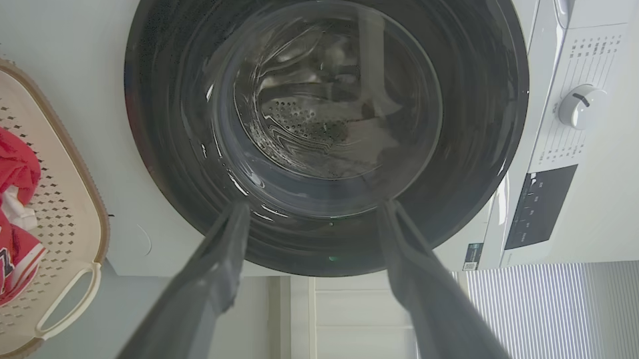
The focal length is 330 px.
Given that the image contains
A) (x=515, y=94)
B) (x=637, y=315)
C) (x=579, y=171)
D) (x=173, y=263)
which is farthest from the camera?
(x=637, y=315)

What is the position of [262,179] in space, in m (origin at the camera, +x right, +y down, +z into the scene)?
(-0.092, 0.001, 0.525)

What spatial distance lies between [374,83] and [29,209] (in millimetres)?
515

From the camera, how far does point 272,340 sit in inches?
71.20

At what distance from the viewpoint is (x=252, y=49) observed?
0.43 m

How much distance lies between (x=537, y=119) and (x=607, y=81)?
9.8cm

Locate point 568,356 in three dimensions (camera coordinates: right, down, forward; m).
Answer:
(1.235, 0.881, 1.532)

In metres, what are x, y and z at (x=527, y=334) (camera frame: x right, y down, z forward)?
(1.062, 0.794, 1.603)

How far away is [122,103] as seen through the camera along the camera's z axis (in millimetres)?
455

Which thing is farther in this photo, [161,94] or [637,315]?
[637,315]

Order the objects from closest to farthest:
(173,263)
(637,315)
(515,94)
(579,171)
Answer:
(515,94), (579,171), (173,263), (637,315)

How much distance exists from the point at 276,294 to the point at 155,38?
1714 millimetres

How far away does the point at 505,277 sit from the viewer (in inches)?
65.42

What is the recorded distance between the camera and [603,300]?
60.67 inches

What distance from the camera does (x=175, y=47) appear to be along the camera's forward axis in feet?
1.25

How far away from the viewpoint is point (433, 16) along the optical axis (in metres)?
0.35

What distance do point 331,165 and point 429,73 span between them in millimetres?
203

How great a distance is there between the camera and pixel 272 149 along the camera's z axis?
525 millimetres

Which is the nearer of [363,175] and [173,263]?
[363,175]

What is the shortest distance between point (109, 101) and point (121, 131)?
45mm

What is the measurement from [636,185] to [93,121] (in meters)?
0.85

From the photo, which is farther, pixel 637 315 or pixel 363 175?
pixel 637 315

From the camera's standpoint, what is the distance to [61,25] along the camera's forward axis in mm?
405
